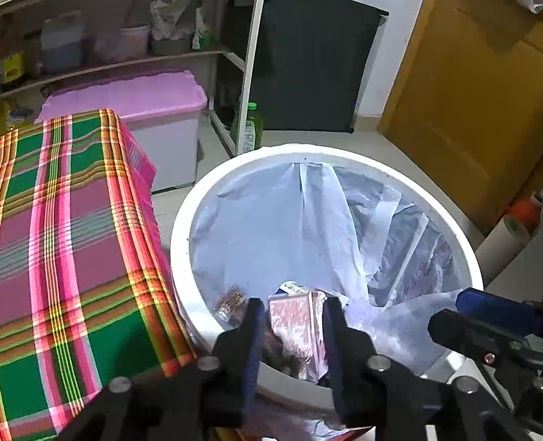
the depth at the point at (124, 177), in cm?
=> 23.5 cm
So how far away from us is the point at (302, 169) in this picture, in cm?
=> 29.1 cm
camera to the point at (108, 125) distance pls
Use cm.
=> 28.6 cm
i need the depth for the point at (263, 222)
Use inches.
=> 11.4 in
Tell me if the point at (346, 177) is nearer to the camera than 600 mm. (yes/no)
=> yes
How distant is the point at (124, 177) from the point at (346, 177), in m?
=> 0.216 m
